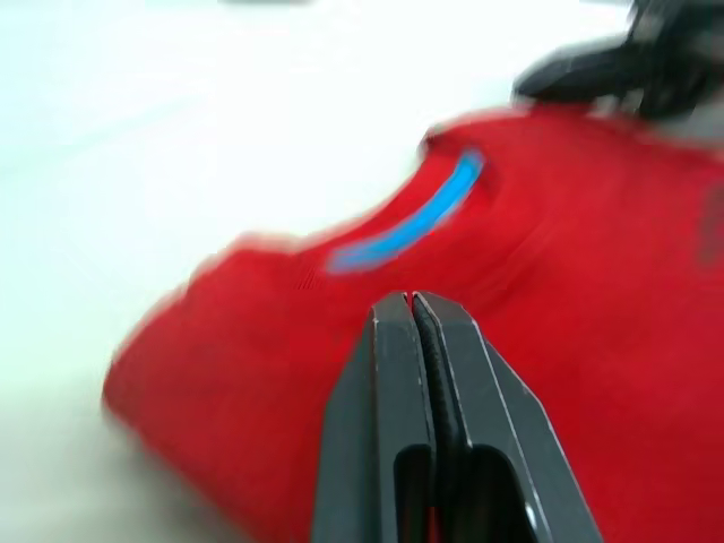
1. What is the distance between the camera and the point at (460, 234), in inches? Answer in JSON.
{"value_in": 6.1}
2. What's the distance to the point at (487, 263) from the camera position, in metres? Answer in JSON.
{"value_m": 0.146}
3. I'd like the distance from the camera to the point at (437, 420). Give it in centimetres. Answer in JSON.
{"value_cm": 6.3}
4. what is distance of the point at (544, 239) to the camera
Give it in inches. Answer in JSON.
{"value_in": 6.1}
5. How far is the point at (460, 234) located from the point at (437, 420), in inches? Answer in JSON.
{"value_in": 4.0}
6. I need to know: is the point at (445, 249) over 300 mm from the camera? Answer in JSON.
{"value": false}
